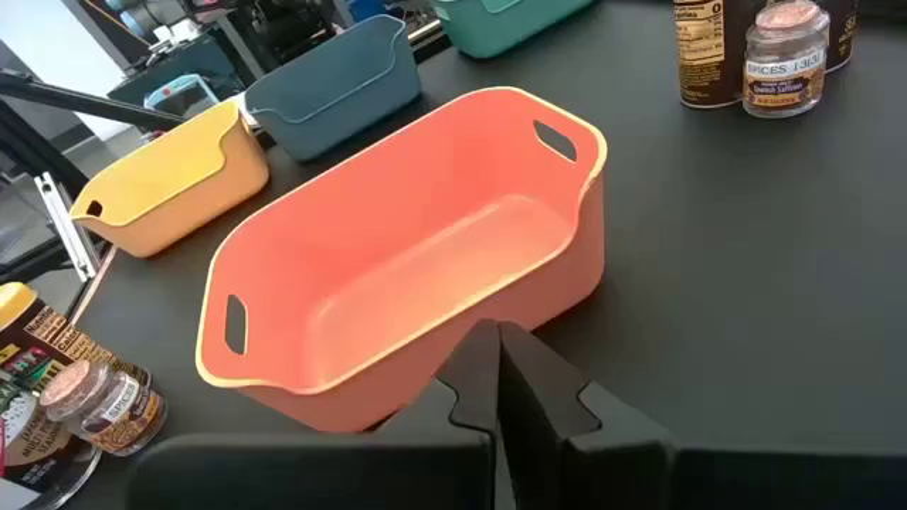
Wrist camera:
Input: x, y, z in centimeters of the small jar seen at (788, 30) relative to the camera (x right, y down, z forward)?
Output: (18.6, -12.6, 25.3)
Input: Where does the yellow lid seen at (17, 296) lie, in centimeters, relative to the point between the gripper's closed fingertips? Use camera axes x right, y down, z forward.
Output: (-27.5, 0.6, 16.6)
